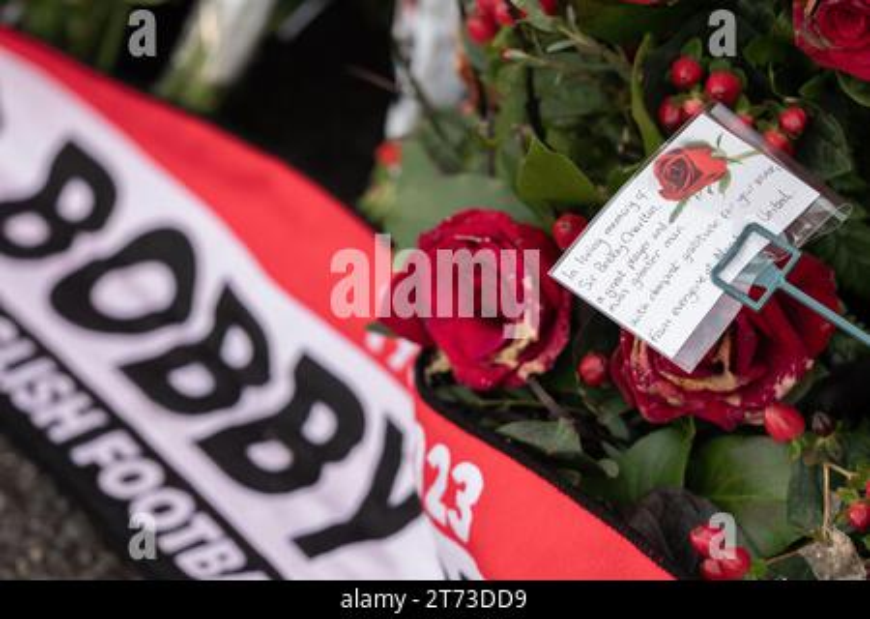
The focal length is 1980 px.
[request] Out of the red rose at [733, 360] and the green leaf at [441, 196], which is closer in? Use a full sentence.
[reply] When the red rose at [733, 360] and the green leaf at [441, 196] are compared by distance to the camera, the closer is the red rose.
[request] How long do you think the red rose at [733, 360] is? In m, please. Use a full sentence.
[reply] The real-world length of the red rose at [733, 360] comes to approximately 0.081 m.
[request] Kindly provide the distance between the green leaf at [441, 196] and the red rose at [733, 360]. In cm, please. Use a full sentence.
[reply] The distance separating the green leaf at [441, 196] and the red rose at [733, 360] is roughly 20.5 cm.
